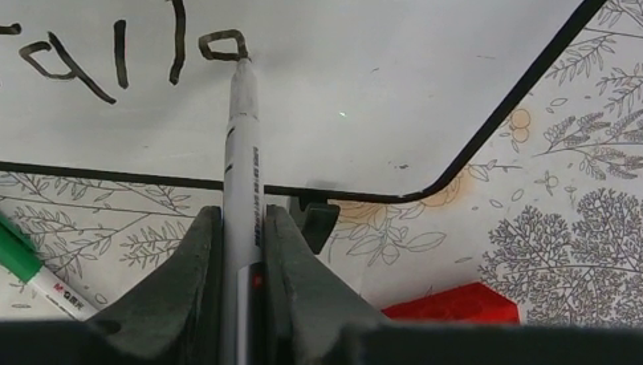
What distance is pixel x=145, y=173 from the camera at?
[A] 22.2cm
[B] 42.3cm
A
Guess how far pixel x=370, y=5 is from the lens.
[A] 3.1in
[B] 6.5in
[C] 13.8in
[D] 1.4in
B
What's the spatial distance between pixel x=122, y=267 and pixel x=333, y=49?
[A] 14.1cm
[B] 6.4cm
A
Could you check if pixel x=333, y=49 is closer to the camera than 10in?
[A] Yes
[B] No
A
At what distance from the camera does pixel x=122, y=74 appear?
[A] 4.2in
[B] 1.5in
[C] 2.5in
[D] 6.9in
D
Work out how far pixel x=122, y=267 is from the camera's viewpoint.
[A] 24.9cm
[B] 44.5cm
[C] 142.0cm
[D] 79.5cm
A
